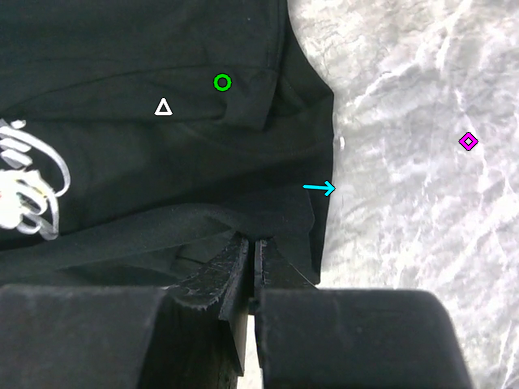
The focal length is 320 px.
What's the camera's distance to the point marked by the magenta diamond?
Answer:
About 9.6 inches.
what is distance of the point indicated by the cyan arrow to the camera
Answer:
Approximately 9.9 inches.
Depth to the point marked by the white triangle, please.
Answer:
The depth is 8.8 inches.
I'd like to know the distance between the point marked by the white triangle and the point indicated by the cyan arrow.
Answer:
Best guess: 5.5 inches.
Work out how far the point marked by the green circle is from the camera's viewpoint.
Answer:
Close to 8.7 inches.
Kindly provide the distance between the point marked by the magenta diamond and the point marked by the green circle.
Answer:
It's about 7.5 inches.
